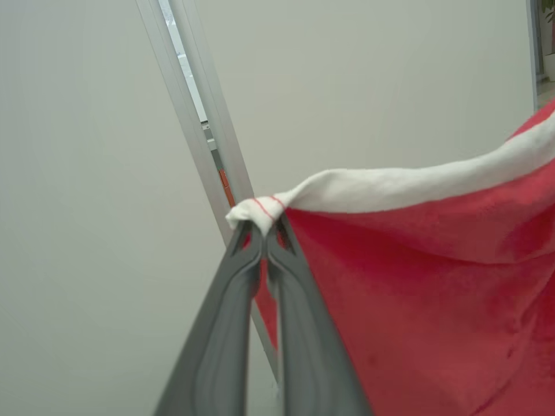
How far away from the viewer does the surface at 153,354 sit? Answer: about 46.4 cm
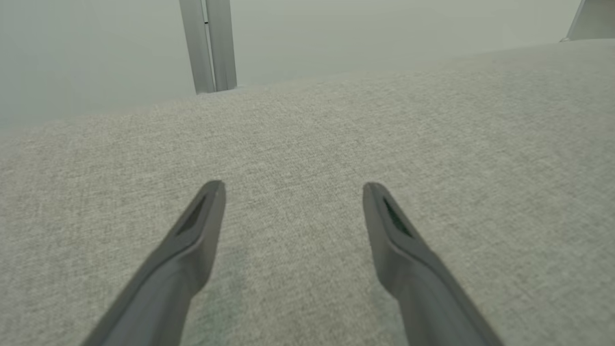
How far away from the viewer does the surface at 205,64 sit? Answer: about 54.0 cm
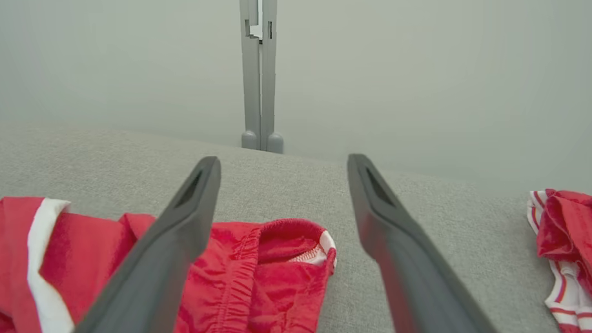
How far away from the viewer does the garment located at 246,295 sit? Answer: about 19.2 cm
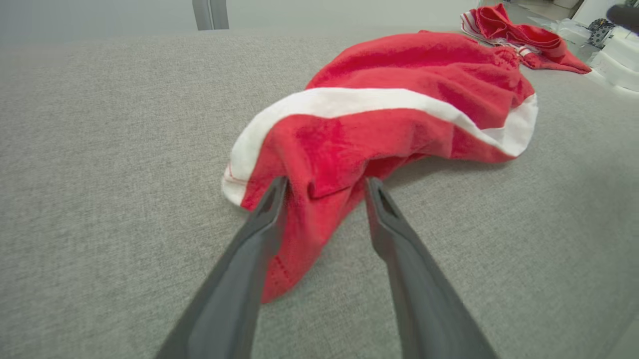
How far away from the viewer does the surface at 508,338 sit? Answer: about 12.0 cm
